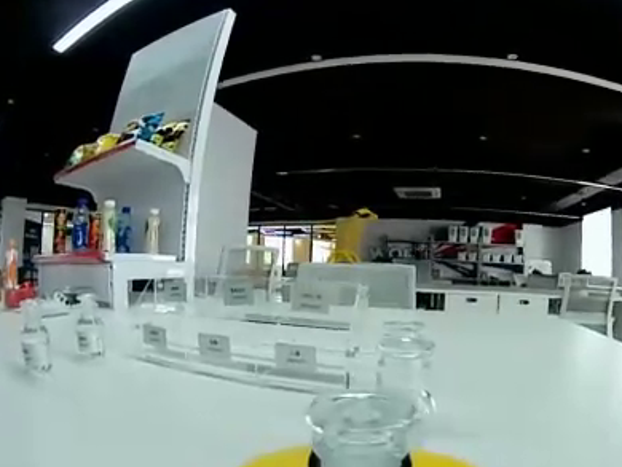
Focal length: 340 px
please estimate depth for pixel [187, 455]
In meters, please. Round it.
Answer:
0.20 m
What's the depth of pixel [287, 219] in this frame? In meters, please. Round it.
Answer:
5.85 m
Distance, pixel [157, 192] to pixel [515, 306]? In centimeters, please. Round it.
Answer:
235 cm
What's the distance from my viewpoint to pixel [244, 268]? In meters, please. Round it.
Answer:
2.22 m
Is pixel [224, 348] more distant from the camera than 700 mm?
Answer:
No
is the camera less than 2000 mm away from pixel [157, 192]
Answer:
Yes
